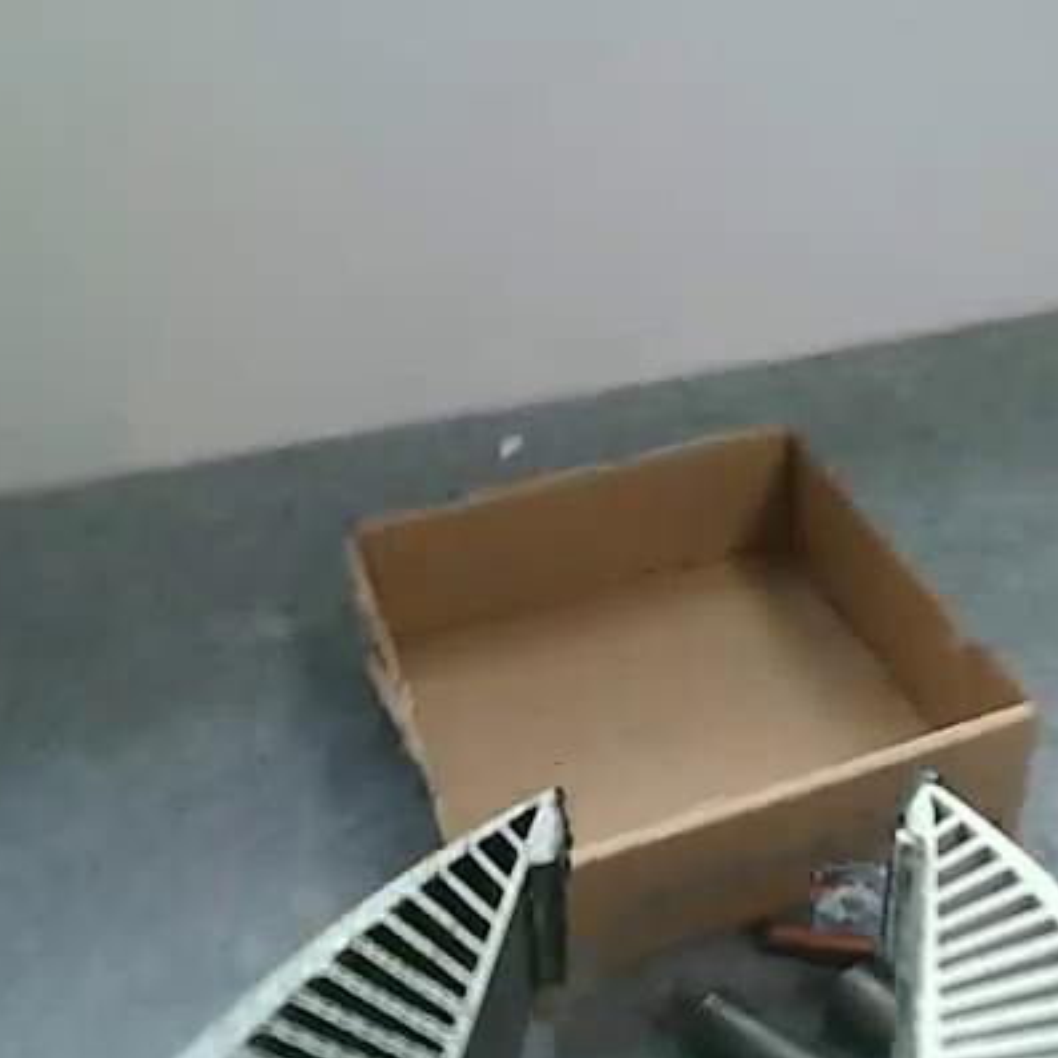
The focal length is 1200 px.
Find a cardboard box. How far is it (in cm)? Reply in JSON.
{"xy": [678, 638], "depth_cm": 40.6}
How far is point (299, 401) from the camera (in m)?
0.50
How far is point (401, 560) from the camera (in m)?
0.39
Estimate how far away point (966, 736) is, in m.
0.30
